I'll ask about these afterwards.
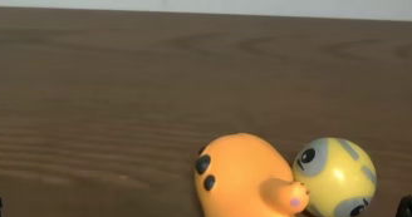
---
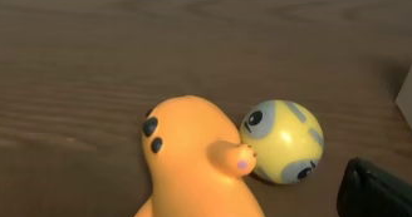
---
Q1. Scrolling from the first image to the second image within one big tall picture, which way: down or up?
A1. Down.

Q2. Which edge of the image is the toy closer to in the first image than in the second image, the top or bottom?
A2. Bottom.

